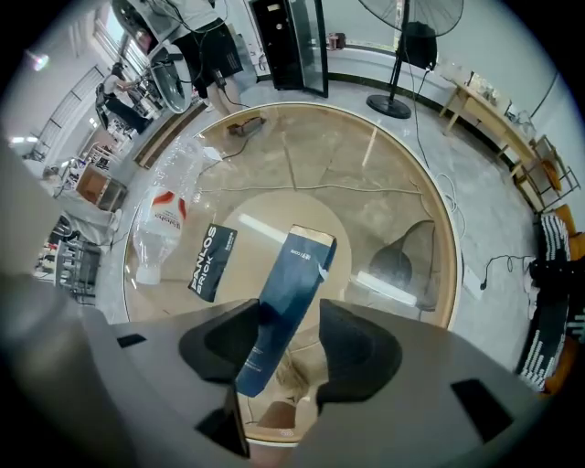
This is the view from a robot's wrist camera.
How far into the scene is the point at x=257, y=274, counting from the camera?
~15.2 in
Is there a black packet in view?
yes
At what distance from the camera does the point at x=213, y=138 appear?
~10.6 in
